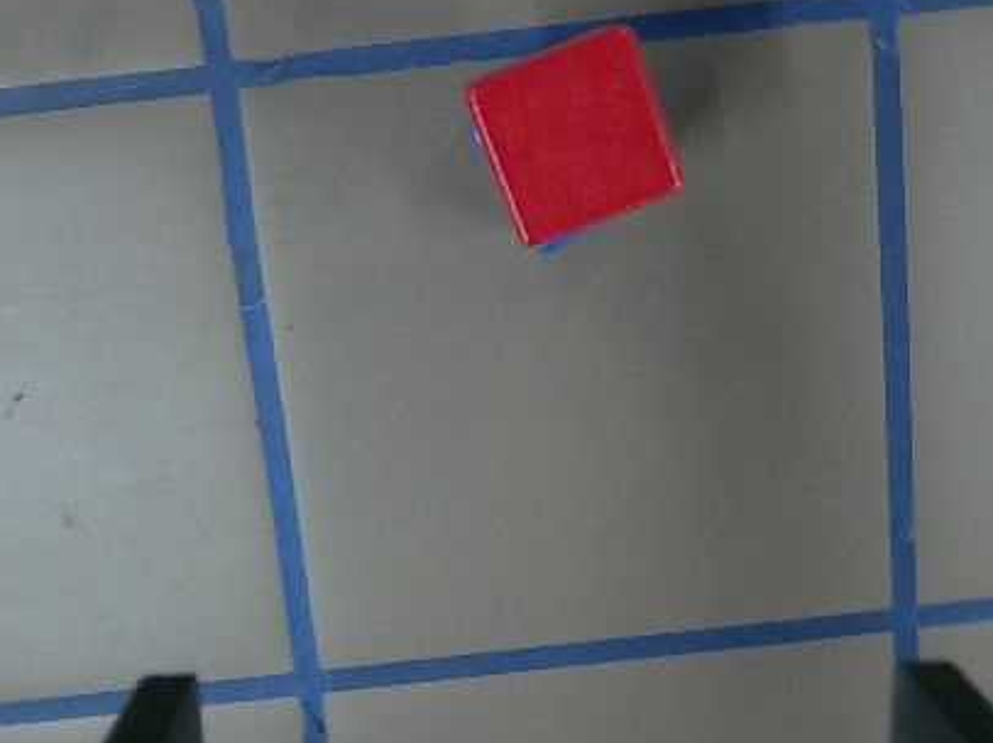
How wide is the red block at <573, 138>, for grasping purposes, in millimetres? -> 49mm
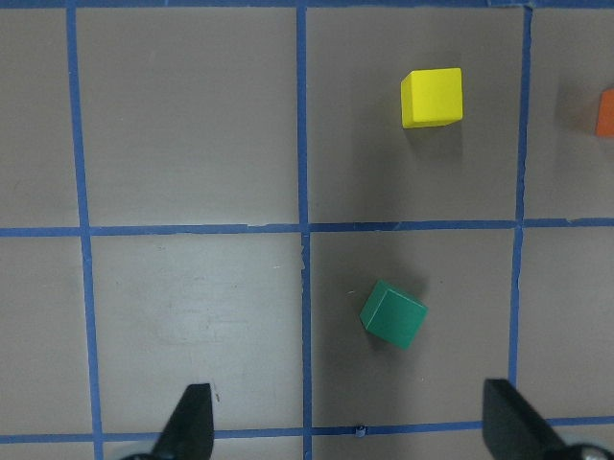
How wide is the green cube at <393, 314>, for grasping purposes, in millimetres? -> 63mm
